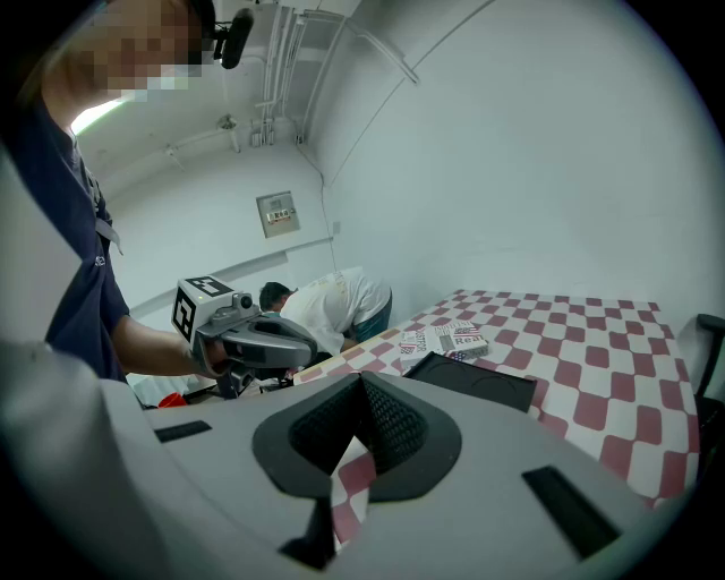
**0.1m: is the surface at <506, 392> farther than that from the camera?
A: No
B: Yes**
B

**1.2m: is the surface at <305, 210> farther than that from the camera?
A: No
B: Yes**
B

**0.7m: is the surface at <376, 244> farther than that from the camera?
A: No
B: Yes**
B

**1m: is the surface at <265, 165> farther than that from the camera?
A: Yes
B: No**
A

